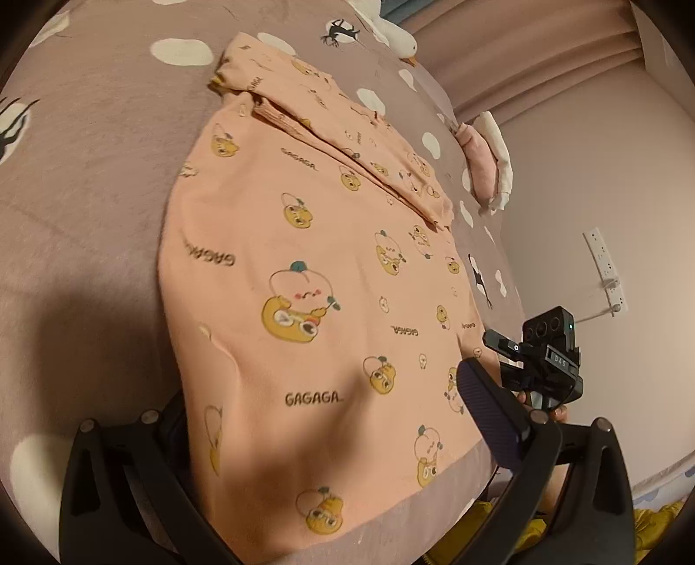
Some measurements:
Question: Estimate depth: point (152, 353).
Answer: About 7.8 cm from the camera.

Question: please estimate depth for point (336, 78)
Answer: Looks like 33.4 cm.

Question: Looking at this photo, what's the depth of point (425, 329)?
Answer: 22.0 cm from the camera.

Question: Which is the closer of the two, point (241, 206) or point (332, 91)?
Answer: Point (241, 206).

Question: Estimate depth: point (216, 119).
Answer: Its depth is about 13.5 cm.

